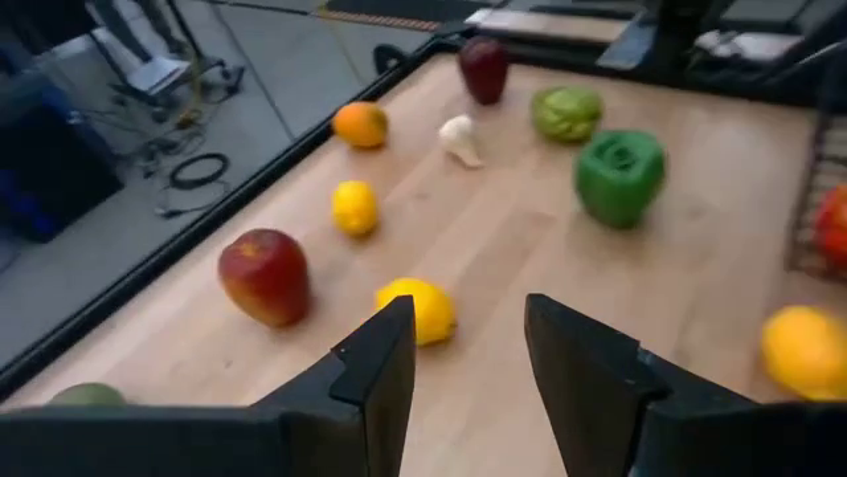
Question: Work out the vector from the gripper's fingertips to the garlic, giving x, y, z in millimetres along the camera axes x right, y up, z forward.
Answer: [26, 154, 405]

Question: Give the coordinates of the pepper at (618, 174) relative to where the fingertips meet when the gripper is closed, in millimetres, camera axes x right, y up, z forward.
Answer: [158, 79, 266]

Question: How far is the yellow lemon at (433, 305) from the fingertips along the camera's axes (x right, y up, z forward)? Express x, y, z in millimetres as the signed offset from the fingertips to it.
Answer: [-5, -32, 240]

